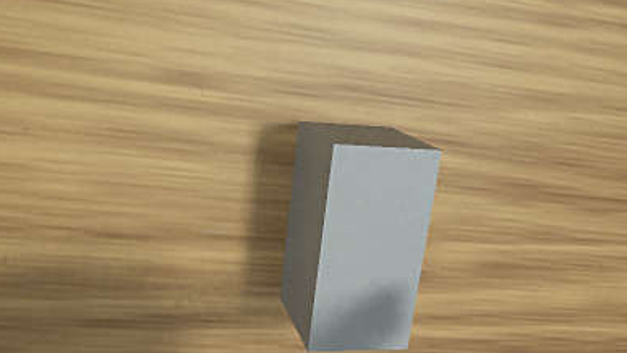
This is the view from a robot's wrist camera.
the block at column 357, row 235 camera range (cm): 17.5
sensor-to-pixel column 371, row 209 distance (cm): 17.4
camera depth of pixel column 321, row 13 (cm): 19.4
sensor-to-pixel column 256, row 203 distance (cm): 20.4
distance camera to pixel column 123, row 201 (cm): 19.2
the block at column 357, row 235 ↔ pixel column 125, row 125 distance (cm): 7.7
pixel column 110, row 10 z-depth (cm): 17.7
